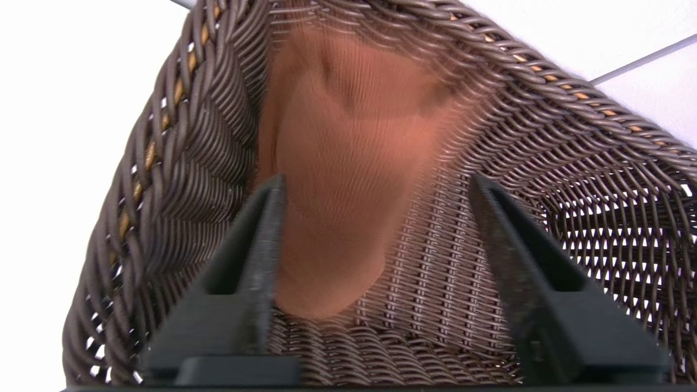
- What depth would a depth sensor at the camera report for the spot at pixel (56, 336)?
Options: 7.3 in | 15.4 in
- 7.3 in
- What depth would a depth sensor at the camera report for the spot at pixel (662, 100)?
Options: 11.4 in | 4.4 in | 2.7 in | 7.1 in
- 7.1 in
- What depth would a depth sensor at the camera report for the spot at pixel (157, 95)?
Options: 1.7 in | 2.8 in | 1.1 in | 4.7 in
- 4.7 in
- What depth would a depth sensor at the camera report for the spot at pixel (359, 325)?
Options: 4.1 in | 8.9 in | 19.3 in
- 8.9 in
- What depth would a depth sensor at the camera report for the spot at pixel (513, 78)?
Options: 14.0 in | 7.0 in
- 7.0 in
- What depth would a depth sensor at the camera report for the spot at pixel (353, 75)?
Options: 8.9 in | 5.9 in | 13.3 in
- 5.9 in
- Let me know the depth of the spot at pixel (52, 347).
Options: 13.3 in | 7.3 in
- 7.3 in
- How far would I have to move to get from the spot at pixel (56, 336) to the spot at pixel (513, 78) in a straight line?
Options: 10.8 in | 16.2 in | 24.3 in | 36.3 in
- 10.8 in
